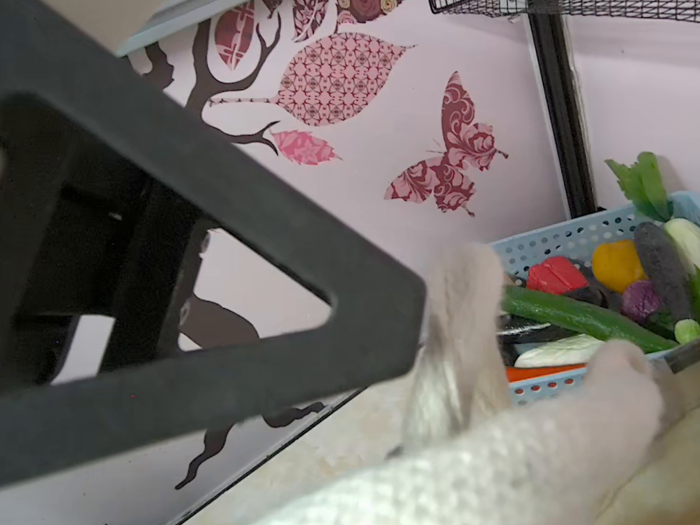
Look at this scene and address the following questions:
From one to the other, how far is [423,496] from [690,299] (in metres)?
0.447

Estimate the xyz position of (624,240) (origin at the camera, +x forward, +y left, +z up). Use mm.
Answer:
(521, -320, 23)

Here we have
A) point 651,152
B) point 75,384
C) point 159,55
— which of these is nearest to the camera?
point 75,384

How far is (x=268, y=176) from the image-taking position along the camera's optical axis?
0.078m

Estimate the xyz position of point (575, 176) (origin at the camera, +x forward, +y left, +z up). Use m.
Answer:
(0.667, -0.336, 0.120)

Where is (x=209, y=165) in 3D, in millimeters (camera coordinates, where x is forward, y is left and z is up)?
(75, 20, 14)

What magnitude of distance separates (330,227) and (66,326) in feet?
0.305

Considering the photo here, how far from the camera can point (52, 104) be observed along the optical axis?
69 millimetres

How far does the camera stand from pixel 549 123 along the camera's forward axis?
649mm

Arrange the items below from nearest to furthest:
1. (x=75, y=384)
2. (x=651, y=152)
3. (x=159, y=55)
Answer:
1. (x=75, y=384)
2. (x=159, y=55)
3. (x=651, y=152)

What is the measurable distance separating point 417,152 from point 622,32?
28.2cm

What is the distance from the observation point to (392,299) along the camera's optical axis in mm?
80

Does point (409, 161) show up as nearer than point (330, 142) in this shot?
No

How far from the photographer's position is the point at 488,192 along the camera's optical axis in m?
0.661

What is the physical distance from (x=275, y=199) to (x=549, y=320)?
438mm

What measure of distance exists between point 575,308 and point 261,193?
435 millimetres

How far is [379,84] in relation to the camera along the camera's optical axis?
0.555 metres

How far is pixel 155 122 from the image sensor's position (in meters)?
0.073

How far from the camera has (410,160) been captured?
0.605m

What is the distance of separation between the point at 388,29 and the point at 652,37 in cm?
29.9

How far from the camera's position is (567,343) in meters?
0.466

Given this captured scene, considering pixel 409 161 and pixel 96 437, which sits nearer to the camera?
pixel 96 437
